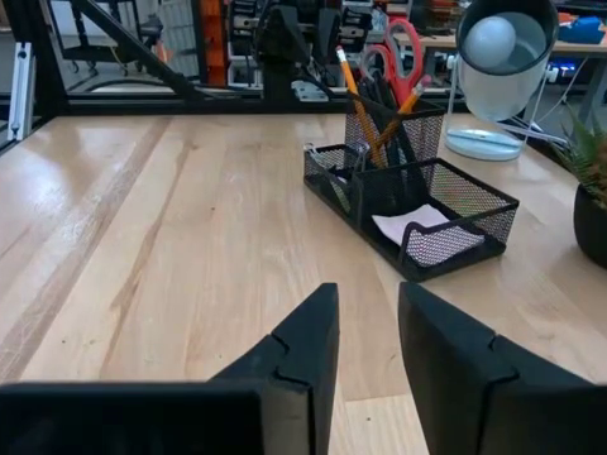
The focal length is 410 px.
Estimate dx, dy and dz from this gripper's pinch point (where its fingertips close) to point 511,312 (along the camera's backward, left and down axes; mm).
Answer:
(-182, -136, 44)

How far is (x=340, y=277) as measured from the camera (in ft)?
1.069

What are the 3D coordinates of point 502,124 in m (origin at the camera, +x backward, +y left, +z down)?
(-0.544, -0.274, -0.141)

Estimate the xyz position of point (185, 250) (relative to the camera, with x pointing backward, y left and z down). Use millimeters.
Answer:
(-356, 101, 20)

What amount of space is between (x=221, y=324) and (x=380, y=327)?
109 mm

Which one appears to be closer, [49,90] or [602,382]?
[602,382]

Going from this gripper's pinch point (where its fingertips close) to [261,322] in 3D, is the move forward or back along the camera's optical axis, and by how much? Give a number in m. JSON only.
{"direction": "forward", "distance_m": 0.175}

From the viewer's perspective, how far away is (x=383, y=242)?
0.354m

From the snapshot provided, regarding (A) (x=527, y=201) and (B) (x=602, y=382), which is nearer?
(B) (x=602, y=382)

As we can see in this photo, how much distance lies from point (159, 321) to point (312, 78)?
0.532 meters

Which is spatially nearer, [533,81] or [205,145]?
[533,81]

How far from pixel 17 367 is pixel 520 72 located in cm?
51.4

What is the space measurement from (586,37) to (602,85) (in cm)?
57.3

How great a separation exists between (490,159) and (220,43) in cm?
205.7

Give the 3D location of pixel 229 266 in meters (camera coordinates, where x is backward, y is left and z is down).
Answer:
(-0.339, 0.060, 0.032)

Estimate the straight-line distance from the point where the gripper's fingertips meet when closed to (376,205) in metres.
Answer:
0.276

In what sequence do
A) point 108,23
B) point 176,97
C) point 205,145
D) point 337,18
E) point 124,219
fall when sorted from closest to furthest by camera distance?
point 124,219 → point 337,18 → point 205,145 → point 108,23 → point 176,97

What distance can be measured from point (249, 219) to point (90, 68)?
13.293 ft

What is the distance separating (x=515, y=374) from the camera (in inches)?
2.27

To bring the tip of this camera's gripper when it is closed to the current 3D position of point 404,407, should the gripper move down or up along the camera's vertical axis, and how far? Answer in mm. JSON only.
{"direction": "down", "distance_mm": 83}

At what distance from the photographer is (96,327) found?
280mm

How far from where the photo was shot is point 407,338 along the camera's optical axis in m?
0.093

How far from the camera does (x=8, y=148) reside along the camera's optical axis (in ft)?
1.802

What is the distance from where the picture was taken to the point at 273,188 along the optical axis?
1.503 ft

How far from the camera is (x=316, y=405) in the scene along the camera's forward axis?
0.063 m

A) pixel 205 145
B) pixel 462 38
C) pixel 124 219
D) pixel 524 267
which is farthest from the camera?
pixel 205 145

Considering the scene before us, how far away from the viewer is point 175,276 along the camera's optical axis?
0.328 meters
